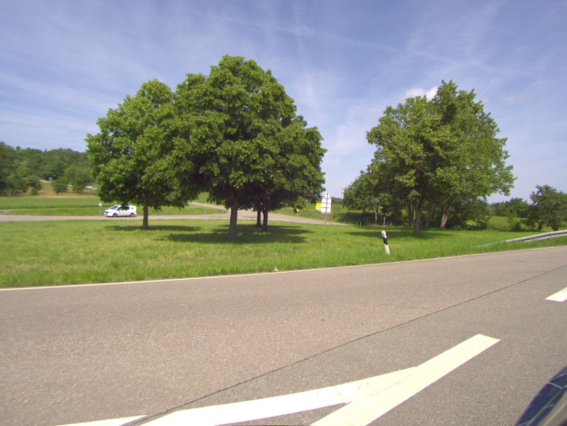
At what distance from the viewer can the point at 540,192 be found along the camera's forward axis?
58.7 metres

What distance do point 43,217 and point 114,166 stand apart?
92.7ft

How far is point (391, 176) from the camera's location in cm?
2641

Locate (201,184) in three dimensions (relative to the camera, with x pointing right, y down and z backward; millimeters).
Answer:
(-4460, -1477, -18990)

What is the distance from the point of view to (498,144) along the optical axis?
36532 mm

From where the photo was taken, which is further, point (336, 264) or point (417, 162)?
point (417, 162)

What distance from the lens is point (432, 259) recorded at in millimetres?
11763

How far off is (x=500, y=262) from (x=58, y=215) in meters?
57.1

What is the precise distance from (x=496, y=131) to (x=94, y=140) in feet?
144

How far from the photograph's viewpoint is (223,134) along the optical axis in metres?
19.9

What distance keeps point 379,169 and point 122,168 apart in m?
20.5

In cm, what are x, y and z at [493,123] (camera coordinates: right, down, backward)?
(2427, -999, -4108)

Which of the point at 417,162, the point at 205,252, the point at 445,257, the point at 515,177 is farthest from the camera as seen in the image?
the point at 515,177

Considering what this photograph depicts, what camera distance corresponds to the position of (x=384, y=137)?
2752 cm

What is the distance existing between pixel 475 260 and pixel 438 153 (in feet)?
57.5

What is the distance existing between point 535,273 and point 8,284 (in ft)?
39.3

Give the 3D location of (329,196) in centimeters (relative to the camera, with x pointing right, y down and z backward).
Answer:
(813, -278, -6317)

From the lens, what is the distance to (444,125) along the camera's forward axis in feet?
84.2

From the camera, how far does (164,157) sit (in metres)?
19.7

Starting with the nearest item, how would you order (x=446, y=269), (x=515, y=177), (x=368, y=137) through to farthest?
1. (x=446, y=269)
2. (x=368, y=137)
3. (x=515, y=177)

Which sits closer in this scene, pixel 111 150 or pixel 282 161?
pixel 282 161

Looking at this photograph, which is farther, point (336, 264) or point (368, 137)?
point (368, 137)

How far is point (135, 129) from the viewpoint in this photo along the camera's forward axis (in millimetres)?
28946
